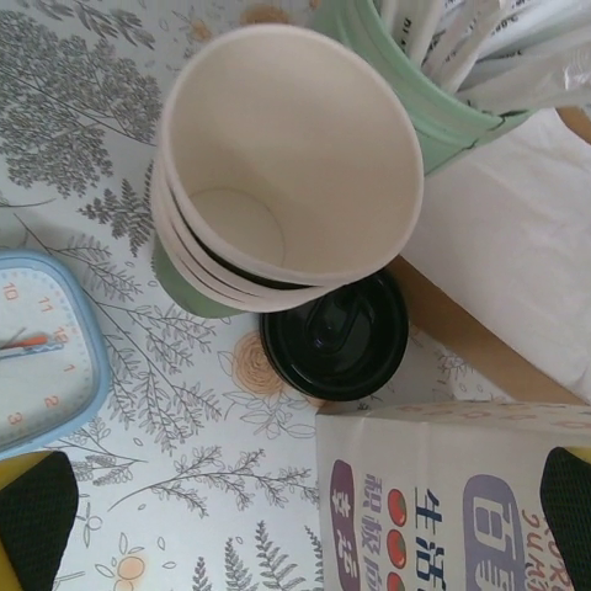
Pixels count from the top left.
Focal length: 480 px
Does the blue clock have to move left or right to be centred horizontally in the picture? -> right
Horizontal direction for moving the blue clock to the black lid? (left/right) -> right
